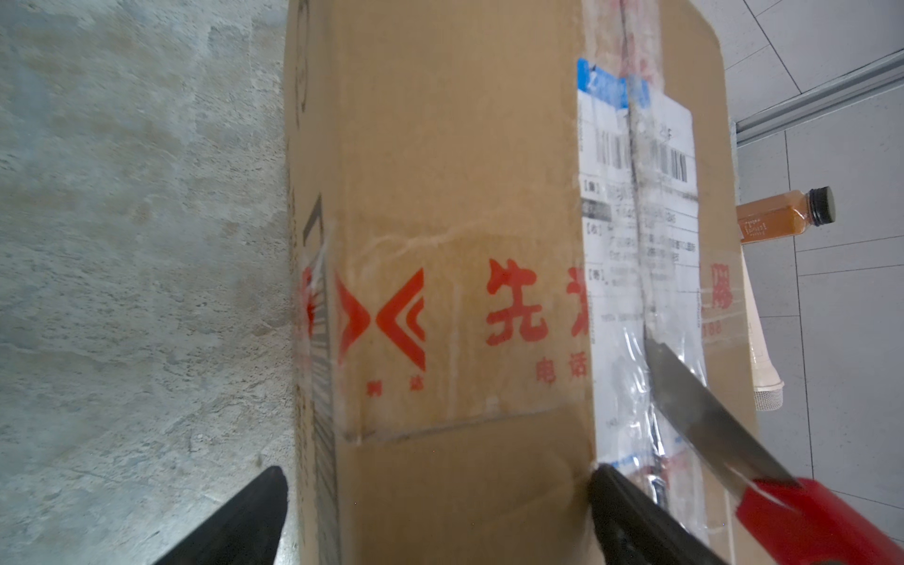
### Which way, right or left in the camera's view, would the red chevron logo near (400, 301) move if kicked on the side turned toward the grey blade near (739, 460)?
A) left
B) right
A) left

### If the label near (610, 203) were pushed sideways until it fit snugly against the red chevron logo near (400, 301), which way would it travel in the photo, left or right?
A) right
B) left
B) left

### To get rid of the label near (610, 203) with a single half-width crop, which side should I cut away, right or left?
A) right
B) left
A) right

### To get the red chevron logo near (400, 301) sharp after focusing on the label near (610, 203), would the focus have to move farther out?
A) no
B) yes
A) no

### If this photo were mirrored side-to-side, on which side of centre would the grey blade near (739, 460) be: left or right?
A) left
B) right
A) left

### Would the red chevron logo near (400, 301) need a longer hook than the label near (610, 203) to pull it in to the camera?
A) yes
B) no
B) no

